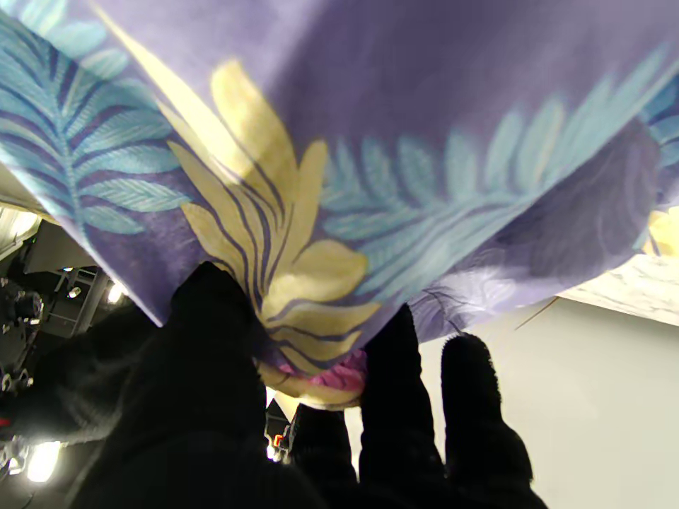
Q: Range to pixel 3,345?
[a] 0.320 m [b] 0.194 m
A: b
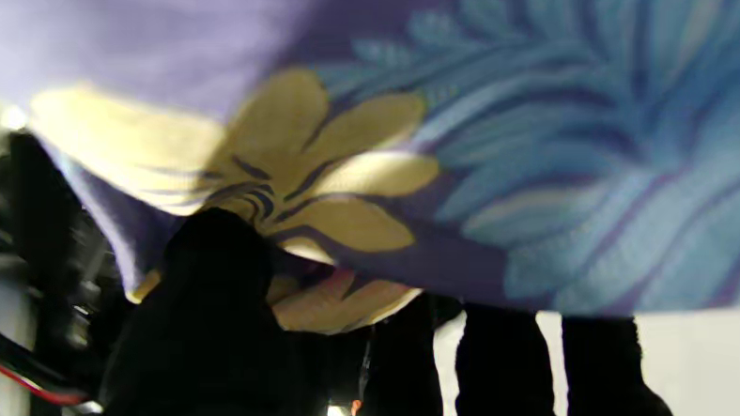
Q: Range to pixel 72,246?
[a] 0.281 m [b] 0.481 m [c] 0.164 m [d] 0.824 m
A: c
